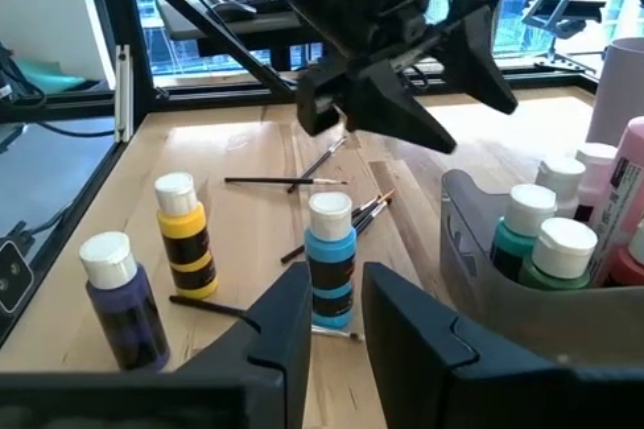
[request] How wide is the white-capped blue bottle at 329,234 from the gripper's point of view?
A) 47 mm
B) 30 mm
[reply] B)
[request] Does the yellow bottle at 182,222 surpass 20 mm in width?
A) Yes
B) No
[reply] A)
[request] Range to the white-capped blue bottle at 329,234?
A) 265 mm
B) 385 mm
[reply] A)
